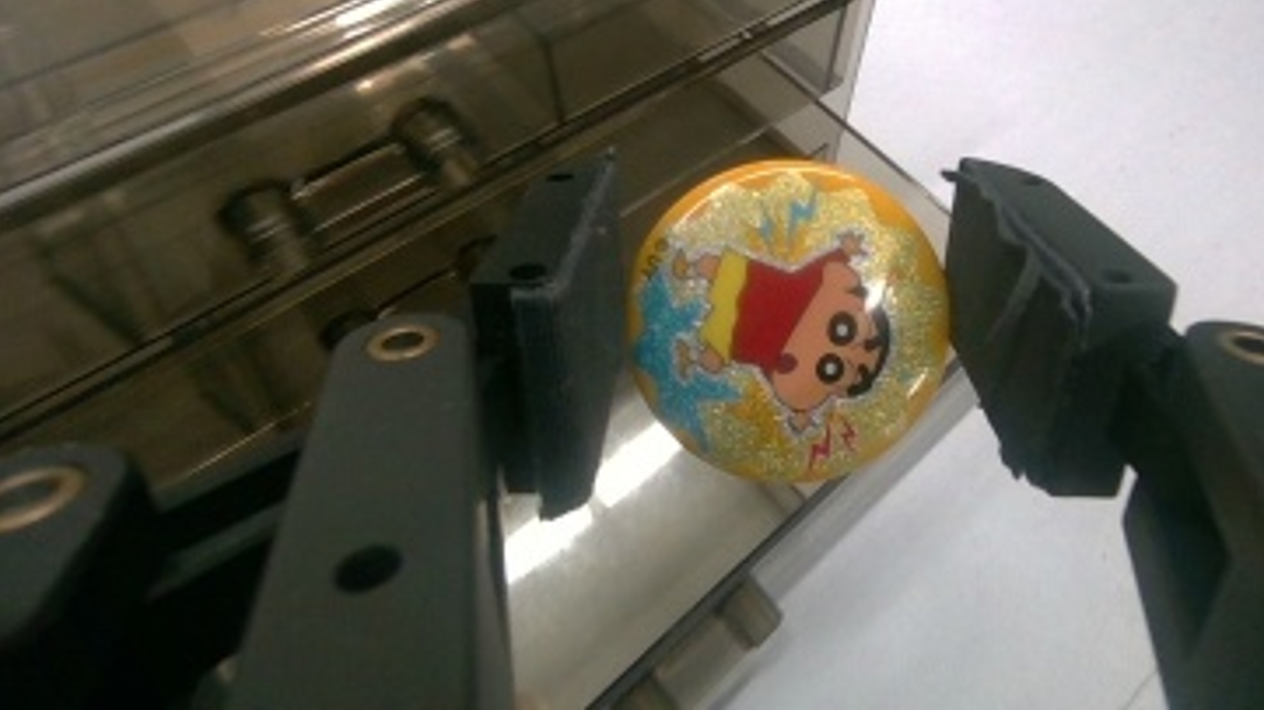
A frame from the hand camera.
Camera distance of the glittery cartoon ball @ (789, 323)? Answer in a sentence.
In camera coordinates, the glittery cartoon ball @ (789, 323) has a depth of 10.3 cm.
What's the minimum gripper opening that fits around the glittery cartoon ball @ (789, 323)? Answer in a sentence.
Edge to edge, the glittery cartoon ball @ (789, 323) spans 4.5 cm.
